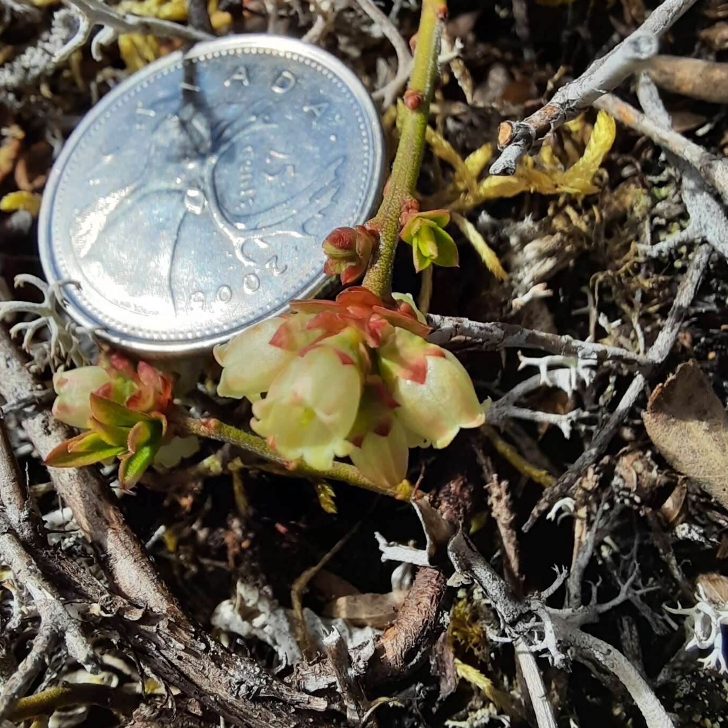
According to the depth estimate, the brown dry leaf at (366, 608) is 7.6 cm from the camera.
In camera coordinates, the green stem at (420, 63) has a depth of 7.8 cm.
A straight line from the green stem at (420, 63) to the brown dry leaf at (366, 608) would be 3.7 cm long.
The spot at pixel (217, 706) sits 6.7 cm from the camera.
